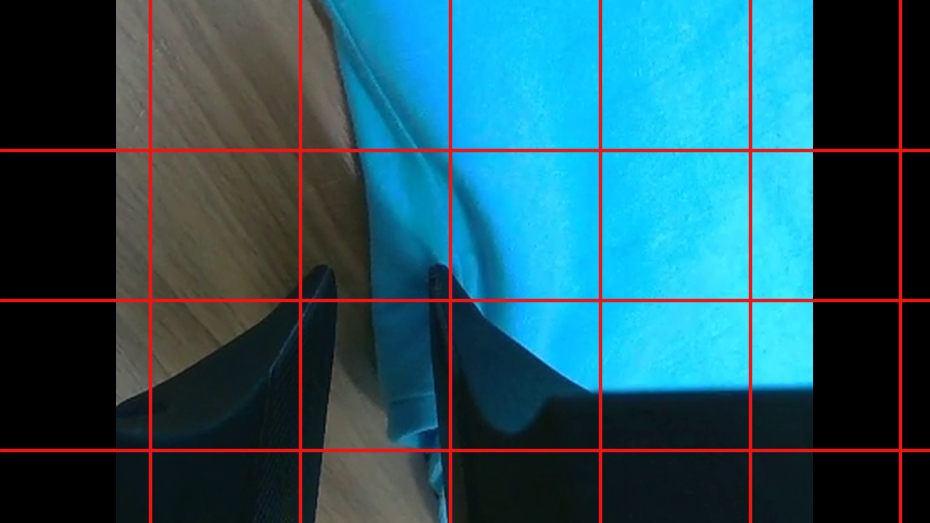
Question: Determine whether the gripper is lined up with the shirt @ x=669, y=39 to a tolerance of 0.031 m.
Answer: no

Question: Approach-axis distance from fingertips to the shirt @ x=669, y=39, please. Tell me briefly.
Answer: Roughly 0.045 m ahead of the tips.

